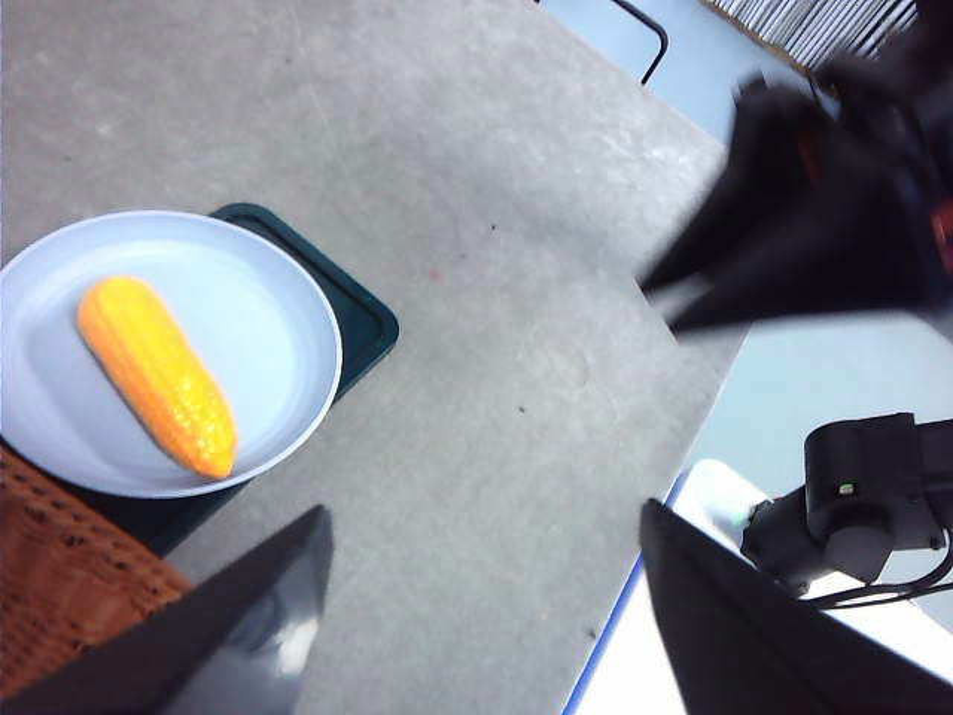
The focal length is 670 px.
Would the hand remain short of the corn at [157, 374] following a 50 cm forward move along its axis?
no
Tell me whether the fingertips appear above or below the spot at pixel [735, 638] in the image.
above
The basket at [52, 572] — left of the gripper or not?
yes
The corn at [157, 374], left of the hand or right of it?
left
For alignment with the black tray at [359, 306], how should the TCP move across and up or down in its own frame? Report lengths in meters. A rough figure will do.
0.10 m to the left, then 0.07 m down
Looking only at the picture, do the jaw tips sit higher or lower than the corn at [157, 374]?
lower
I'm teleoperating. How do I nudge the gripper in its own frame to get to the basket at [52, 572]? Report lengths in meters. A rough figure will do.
0.20 m to the left, then 0.13 m down, then 0.15 m forward
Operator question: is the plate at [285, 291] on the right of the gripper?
no
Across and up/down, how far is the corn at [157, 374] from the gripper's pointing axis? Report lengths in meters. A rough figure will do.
0.19 m to the left, then 0.08 m down
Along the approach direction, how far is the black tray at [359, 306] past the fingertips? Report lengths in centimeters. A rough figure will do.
39 cm
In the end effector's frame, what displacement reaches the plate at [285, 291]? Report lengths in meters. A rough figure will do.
0.15 m to the left, then 0.05 m down, then 0.37 m forward
